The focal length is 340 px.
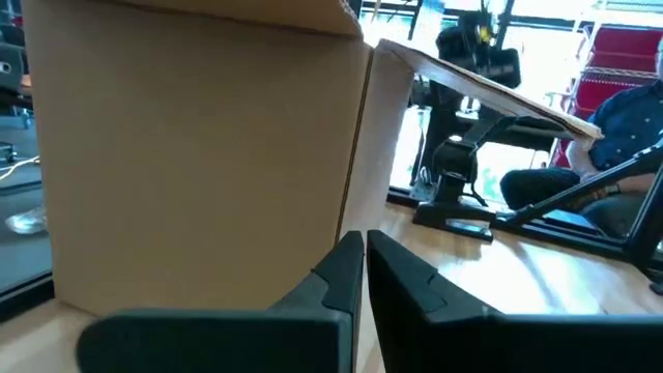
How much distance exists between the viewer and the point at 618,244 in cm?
63.2

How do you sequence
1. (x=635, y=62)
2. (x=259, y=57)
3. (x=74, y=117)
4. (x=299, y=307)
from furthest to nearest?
(x=635, y=62), (x=74, y=117), (x=259, y=57), (x=299, y=307)

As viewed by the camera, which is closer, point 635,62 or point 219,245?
point 219,245

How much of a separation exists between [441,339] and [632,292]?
0.61m

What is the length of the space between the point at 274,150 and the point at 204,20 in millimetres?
77

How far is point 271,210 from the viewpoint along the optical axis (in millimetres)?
200

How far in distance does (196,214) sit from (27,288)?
0.21m

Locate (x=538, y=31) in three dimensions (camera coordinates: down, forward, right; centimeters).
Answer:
(-122.1, 255.7, 156.9)

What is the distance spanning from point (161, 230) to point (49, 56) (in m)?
0.13

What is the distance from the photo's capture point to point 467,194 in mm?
719

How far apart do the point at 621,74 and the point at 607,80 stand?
0.08m

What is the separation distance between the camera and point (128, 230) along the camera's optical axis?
234mm

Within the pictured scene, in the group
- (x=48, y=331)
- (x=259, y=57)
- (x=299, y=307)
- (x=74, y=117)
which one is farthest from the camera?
(x=48, y=331)

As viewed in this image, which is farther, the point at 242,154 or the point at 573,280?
the point at 573,280

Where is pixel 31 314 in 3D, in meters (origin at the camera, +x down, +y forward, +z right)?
(0.105, 0.281, -0.256)

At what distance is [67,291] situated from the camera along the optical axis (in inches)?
10.83

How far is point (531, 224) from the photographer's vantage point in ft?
2.22

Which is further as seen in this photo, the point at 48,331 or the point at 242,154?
the point at 48,331

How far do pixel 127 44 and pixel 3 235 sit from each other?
1.084ft

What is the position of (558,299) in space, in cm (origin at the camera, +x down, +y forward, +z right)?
(14.4, 43.5, 29.4)

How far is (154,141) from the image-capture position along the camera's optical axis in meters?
0.21

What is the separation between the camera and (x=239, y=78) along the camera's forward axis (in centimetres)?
18.0

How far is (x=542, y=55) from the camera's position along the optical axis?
258.7 centimetres
